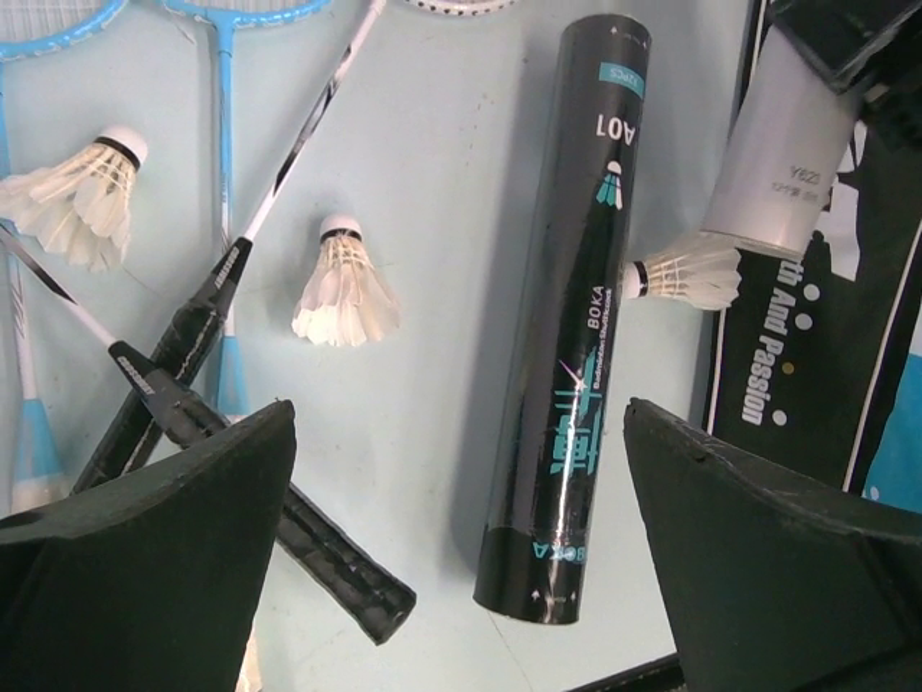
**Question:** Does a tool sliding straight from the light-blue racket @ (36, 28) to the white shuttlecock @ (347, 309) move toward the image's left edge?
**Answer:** No.

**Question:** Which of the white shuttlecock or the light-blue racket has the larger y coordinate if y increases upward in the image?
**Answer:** The light-blue racket.

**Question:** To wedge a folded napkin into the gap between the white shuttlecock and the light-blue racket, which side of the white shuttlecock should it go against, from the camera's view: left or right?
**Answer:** Left.

